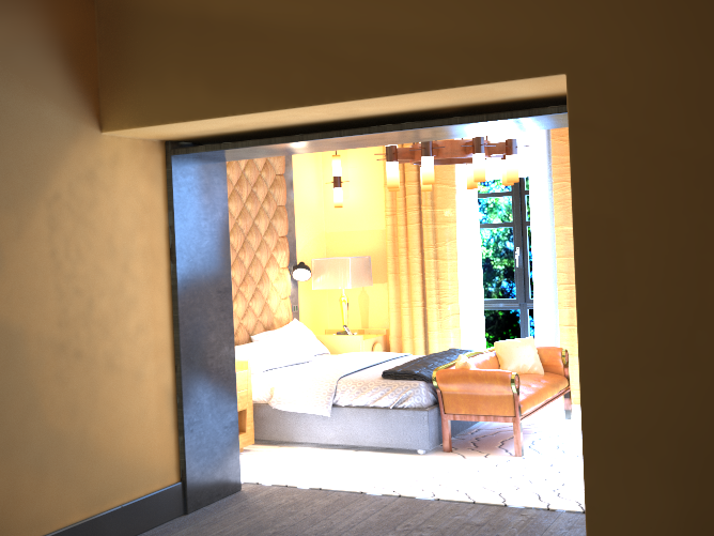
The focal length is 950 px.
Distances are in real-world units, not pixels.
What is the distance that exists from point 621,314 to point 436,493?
2310mm

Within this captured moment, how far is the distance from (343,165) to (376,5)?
5.46m

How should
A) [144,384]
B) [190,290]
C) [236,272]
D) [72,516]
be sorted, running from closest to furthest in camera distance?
[72,516], [144,384], [190,290], [236,272]

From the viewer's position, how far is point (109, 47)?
4982 mm

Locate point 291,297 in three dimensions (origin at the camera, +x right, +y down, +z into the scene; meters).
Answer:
(-0.64, 0.29, 9.11)

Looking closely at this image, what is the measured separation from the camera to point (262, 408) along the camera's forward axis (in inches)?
291

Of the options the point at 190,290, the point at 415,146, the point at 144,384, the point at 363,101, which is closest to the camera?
the point at 363,101

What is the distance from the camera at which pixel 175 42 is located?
4.79 meters

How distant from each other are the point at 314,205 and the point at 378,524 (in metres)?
4.96

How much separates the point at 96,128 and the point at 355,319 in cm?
512

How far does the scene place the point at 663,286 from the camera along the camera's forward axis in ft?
12.5

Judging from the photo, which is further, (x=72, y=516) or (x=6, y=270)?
(x=72, y=516)

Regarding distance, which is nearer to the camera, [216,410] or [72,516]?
[72,516]

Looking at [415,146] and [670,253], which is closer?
[670,253]

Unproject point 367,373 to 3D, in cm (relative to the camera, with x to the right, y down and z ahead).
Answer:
(8, 81, 731)

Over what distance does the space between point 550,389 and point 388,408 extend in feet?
4.47

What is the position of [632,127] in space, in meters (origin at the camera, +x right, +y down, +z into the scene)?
(1.10, -0.56, 3.84)

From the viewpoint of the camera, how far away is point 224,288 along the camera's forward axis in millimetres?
5975

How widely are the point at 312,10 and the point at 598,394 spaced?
2.17 meters

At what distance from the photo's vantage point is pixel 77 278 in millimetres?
4829

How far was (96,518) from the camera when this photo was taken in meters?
4.88

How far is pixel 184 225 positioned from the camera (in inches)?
221

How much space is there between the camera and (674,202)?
3.78 m
